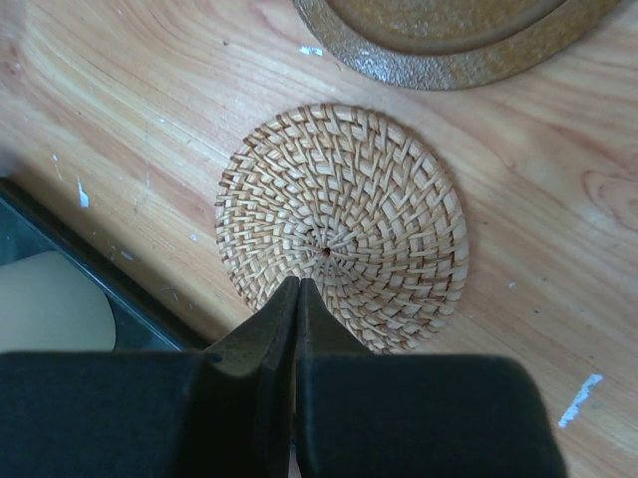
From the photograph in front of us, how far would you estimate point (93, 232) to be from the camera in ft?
0.736

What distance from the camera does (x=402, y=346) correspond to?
0.155 metres

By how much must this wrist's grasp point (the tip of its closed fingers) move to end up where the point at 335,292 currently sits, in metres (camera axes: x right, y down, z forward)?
(0.014, 0.004, 0.013)

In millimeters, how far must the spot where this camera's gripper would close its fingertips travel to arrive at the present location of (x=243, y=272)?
43

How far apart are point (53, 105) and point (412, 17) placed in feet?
0.638

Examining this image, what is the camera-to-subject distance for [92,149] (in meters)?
0.204

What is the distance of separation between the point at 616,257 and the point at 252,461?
0.393 feet

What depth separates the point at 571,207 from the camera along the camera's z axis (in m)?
0.118

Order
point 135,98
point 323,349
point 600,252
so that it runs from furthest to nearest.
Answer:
point 135,98 > point 600,252 > point 323,349

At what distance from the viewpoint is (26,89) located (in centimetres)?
21.3

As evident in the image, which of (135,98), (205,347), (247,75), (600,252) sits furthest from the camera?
(205,347)

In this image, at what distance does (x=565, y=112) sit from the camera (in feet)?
0.365

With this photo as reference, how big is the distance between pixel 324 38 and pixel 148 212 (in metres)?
0.128

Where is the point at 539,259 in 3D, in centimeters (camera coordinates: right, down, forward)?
(7.3, 0.8, 12.6)

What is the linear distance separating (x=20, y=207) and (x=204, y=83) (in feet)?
0.434

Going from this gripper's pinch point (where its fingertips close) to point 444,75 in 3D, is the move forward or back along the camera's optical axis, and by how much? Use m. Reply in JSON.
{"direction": "back", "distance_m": 0.036}

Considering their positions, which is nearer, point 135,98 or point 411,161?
point 411,161

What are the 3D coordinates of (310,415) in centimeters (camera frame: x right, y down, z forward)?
(0.0, 1.4, 3.0)

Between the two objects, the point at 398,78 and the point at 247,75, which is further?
the point at 247,75

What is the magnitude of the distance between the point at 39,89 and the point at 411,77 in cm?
20.4

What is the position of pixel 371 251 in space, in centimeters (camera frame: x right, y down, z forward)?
(2.1, 0.6, 15.0)

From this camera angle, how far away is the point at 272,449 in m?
0.067

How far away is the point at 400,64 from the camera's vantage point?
0.386ft

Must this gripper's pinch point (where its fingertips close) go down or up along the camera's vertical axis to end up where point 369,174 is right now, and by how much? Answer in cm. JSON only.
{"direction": "up", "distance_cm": 4.2}

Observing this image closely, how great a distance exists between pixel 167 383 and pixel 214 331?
18.1 centimetres

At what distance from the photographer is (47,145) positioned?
0.219 m

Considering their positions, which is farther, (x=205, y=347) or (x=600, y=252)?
(x=205, y=347)
